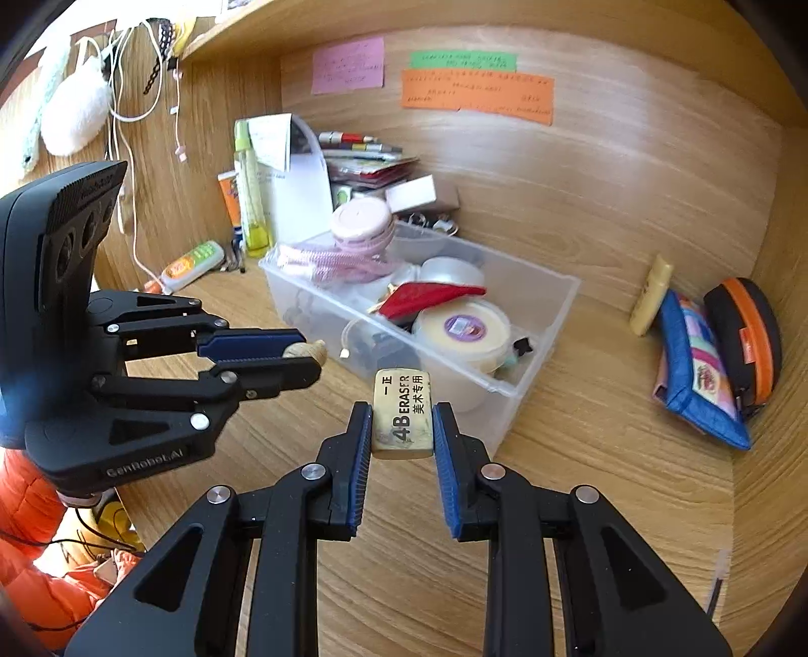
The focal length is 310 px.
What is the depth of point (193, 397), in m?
0.102
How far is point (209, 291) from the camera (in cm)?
37.6
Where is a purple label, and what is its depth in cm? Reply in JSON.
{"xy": [461, 327], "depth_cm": 21.0}
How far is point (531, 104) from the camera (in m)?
0.273
